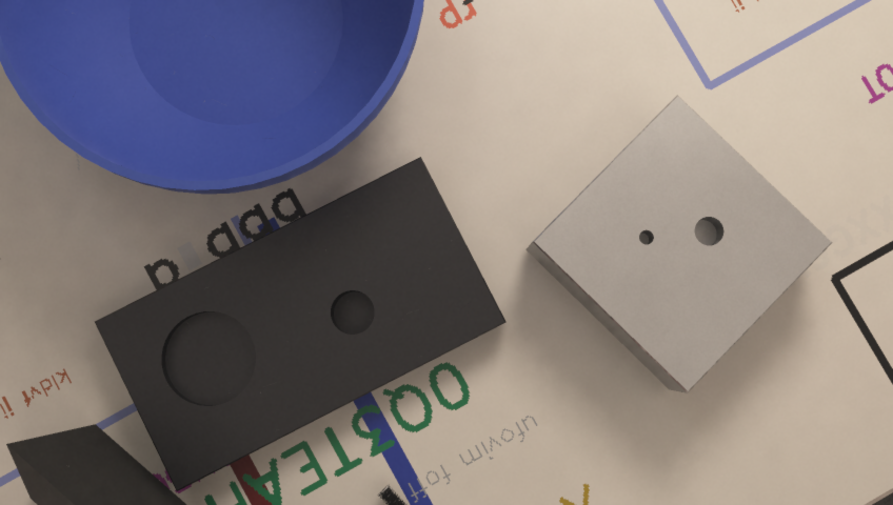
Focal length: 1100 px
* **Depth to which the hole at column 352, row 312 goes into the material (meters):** 0.012
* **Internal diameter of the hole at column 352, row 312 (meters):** 0.016
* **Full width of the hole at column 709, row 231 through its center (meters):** 0.010
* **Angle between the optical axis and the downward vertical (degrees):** 5
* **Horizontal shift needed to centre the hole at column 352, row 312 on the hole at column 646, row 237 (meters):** 0.104
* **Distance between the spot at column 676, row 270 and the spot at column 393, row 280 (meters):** 0.099
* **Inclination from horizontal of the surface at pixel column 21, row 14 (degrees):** 77
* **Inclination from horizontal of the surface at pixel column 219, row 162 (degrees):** 47
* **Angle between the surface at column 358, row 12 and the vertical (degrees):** 53
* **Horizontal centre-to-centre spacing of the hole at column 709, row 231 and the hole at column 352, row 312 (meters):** 0.126
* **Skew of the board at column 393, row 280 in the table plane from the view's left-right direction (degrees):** 27
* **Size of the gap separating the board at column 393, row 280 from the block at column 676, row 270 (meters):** 0.019
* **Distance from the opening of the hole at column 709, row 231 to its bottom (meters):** 0.010
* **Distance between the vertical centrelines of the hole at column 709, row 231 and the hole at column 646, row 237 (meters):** 0.021
